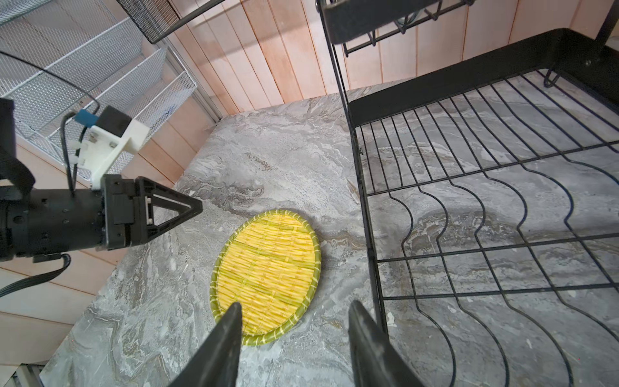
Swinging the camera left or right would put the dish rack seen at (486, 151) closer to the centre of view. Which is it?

right

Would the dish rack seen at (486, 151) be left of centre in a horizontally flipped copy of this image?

yes

